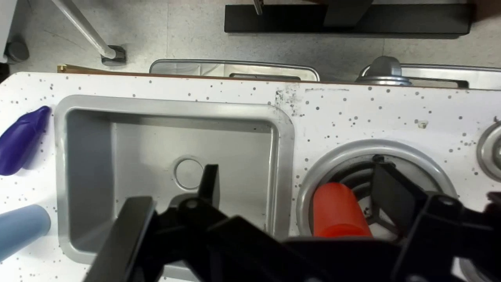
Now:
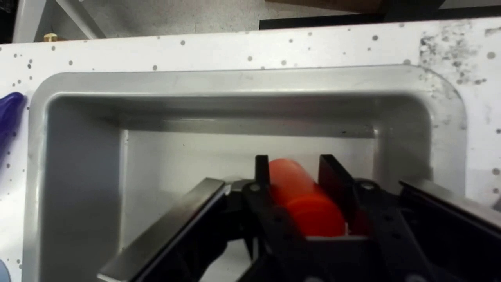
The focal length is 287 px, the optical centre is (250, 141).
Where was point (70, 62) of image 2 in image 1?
[79, 88]
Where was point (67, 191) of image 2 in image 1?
[81, 165]
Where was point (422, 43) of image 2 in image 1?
[277, 93]
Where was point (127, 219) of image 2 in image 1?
[120, 182]
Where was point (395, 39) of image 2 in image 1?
[263, 90]
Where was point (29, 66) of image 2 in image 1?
[51, 88]
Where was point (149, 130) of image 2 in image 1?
[132, 123]
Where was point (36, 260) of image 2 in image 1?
[66, 208]
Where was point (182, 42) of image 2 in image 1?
[150, 81]
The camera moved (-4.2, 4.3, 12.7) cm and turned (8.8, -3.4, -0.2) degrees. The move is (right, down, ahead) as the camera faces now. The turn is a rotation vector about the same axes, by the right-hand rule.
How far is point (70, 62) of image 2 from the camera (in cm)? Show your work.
In image 1: (79, 88)
Lens distortion: small
Without the rotation = (79, 88) rotated by (-8.8, 3.4, 0.2) degrees = (104, 133)
Shift in y = 133 − 62 = 71 px
Pixels from centre = 133 − 141 = -8 px
Depth = (focal length × move down − pixels from centre × move ahead) ÷ shift = (287 × 4.3 − (-8) × 12.7) ÷ 71 = (1234.1 − (-101.6)) ÷ 71 = 1335.7 ÷ 71 = 18.8 cm
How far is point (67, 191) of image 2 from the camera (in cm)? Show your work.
In image 1: (81, 165)
Lens distortion: small
Without the rotation = (81, 165) rotated by (-8.8, 3.4, 0.2) degrees = (99, 208)
Shift in x = 99 − 67 = 32 px
Pixels from centre = 99 − 250 = -151 px
Depth = (focal length × move right − pixels from centre × move ahead) ÷ shift = (287 × (-4.2) − (-151) × 12.7) ÷ 32 = (-1205.4 − (-1917.7)) ÷ 32 = 712.3 ÷ 32 = 22.3 cm
